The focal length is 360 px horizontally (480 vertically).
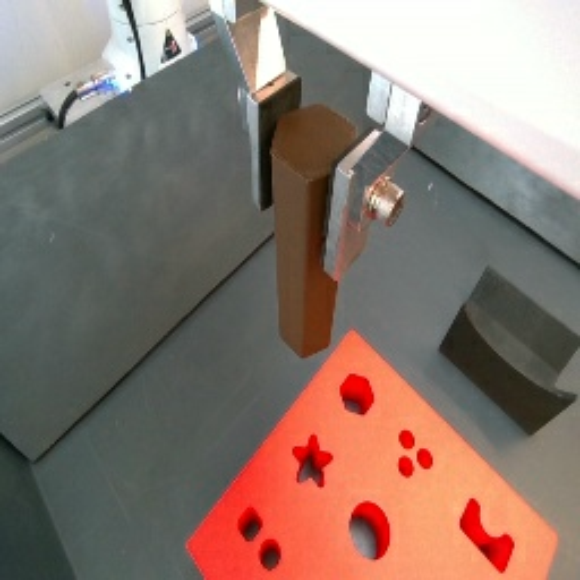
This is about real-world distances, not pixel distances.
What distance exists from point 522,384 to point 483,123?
15.03 inches

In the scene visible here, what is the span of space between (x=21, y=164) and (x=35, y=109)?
37.2 centimetres

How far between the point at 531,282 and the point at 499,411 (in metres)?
0.172

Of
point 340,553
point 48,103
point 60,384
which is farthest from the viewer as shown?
point 48,103

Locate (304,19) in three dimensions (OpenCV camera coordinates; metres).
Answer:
(0.005, -0.051, 0.088)

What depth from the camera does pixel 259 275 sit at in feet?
1.614

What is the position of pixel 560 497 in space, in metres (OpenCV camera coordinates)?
(0.288, 0.159, 0.365)

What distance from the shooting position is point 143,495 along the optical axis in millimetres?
363

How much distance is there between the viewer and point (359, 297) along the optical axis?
47.7cm

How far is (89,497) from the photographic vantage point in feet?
1.186

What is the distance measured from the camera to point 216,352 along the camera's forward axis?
43.8 centimetres

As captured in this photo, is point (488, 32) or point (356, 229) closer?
point (488, 32)

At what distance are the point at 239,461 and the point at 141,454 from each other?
0.106 metres

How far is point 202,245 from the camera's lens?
0.460 meters

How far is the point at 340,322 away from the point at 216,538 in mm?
241

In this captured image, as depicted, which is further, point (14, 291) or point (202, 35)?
point (202, 35)

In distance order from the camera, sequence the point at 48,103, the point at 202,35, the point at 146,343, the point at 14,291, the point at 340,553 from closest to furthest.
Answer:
the point at 340,553 < the point at 14,291 < the point at 146,343 < the point at 48,103 < the point at 202,35

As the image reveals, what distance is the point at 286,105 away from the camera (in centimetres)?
14.0

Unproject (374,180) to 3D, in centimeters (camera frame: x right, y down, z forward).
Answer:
(2.9, -2.7, 11.3)

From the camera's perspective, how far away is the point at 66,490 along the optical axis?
1.195 feet

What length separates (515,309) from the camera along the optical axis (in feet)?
1.443

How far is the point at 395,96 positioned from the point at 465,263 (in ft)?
1.519
